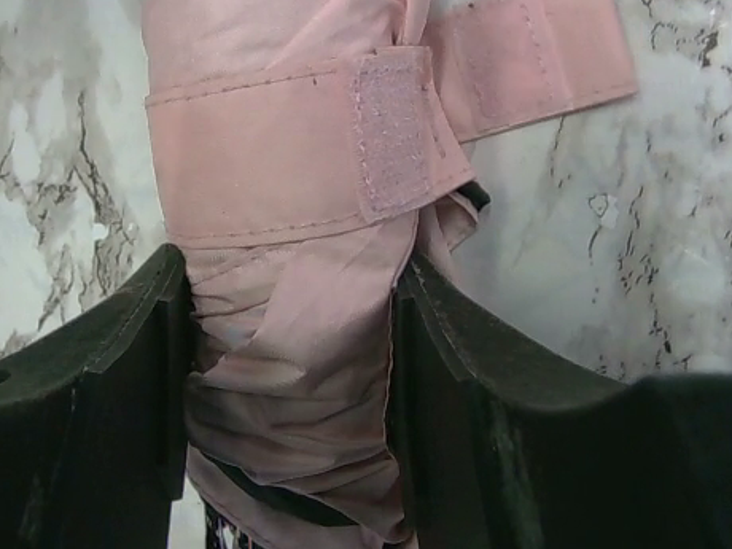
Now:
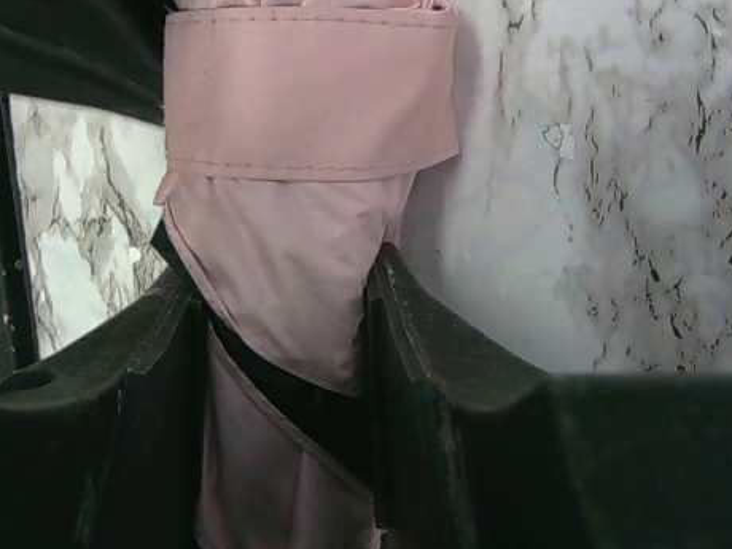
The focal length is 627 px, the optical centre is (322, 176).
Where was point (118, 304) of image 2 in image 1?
[68, 280]
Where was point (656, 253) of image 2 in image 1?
[673, 328]
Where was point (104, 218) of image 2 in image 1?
[67, 187]
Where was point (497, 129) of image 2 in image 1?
[543, 186]
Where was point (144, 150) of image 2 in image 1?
[133, 124]
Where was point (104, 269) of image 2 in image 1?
[56, 240]
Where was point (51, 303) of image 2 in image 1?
out of view
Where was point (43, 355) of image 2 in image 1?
out of view
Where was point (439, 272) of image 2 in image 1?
hidden
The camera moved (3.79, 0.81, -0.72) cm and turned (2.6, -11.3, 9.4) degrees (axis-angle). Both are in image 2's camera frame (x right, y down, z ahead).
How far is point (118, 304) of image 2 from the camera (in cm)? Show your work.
Same point in image 1: (68, 280)
Lens distortion: small
Without the rotation = (68, 280) rotated by (-2.6, 11.3, -9.4) degrees = (222, 332)
Parallax in x = 222 - 118 = 104 px
Pixels from centre = 222 - 322 = -100 px
Depth = (focal length · move right - pixels from centre · move ahead) / parallax = (627 · 3.79 - (-100) · (-0.72)) / 104 = (2376.33 - 72) / 104 = 2304.33 / 104 = 22.2 cm
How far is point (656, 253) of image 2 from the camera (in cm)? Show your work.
Same point in image 1: (673, 328)
Lens distortion: small
Without the rotation = (673, 328) rotated by (-2.6, 11.3, -9.4) degrees = (891, 303)
Parallax in x = 891 - 656 = 235 px
Pixels from centre = 891 - 322 = 569 px
Depth = (focal length · move right - pixels from centre · move ahead) / parallax = (627 · 3.79 - 569 · (-0.72)) / 235 = (2376.33 - (-409.68)) / 235 = 2786.01 / 235 = 11.9 cm
